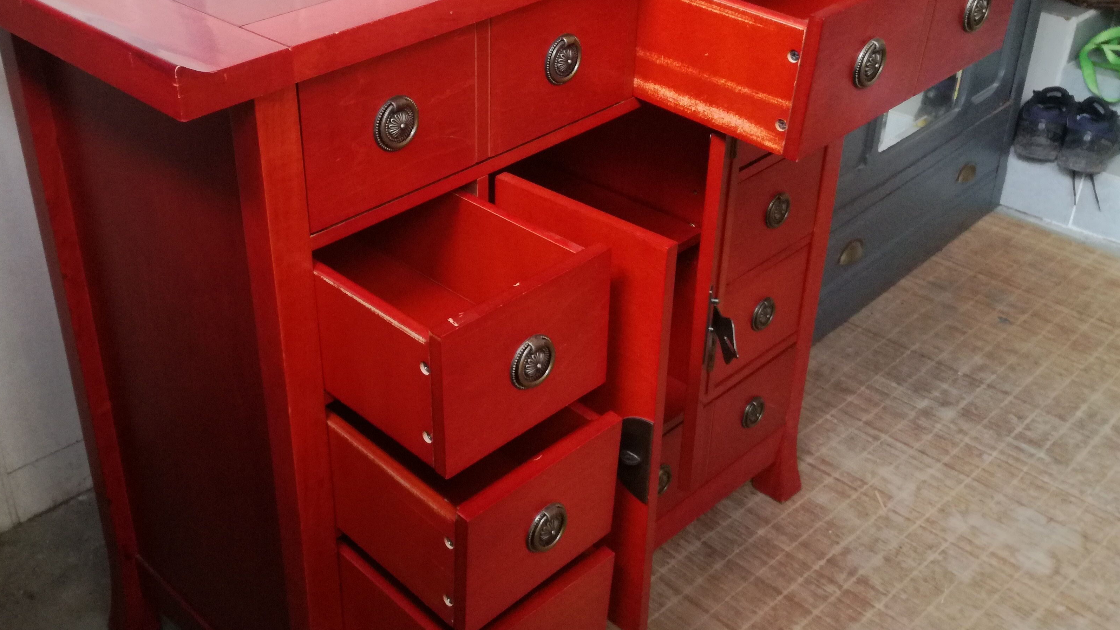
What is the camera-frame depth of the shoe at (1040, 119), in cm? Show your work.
Edge pixels: (1053, 86), (1030, 160)
Actual size across the view ≈ 18.2 cm
Size in pixels = √((1053 − 1030)² + (160 − 86)²) = 77 px
Focal length ≈ 1140 px
Distance from the camera = focal length × actual size / size in pixels = 1140 × 18.2 / 77 = 269.5 cm
